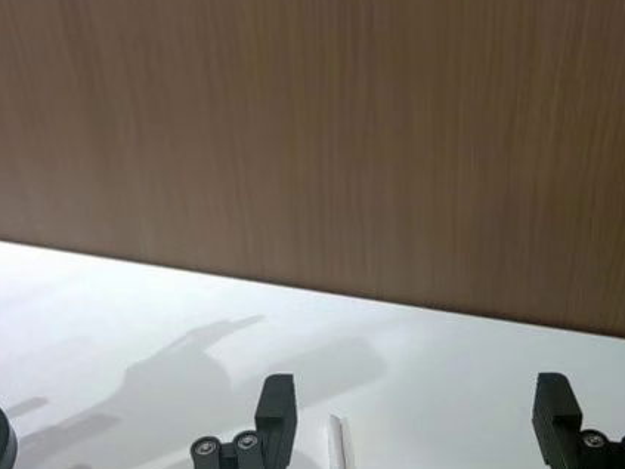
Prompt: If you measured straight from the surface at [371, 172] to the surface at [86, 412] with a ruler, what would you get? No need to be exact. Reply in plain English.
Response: The surface at [86, 412] lies at a distance from the surface at [371, 172] of about 25 cm.

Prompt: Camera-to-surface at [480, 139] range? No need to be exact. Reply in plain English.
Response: Looking through the camera, the surface at [480, 139] is about 39 cm away.

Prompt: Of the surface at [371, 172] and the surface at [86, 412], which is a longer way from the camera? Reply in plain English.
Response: Between the surface at [86, 412] and the surface at [371, 172], the one that lies farther from the camera is the surface at [371, 172].

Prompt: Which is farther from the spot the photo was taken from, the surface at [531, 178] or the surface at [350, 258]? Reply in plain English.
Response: Between the surface at [350, 258] and the surface at [531, 178], the one that lies farther from the camera is the surface at [350, 258].

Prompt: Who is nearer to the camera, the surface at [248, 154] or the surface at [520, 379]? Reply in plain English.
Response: The nearer to the camera, of the surface at [248, 154] and the surface at [520, 379], is the surface at [520, 379].

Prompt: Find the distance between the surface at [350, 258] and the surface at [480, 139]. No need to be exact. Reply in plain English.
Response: distance from the surface at [350, 258] to the surface at [480, 139] is roughly 15 cm

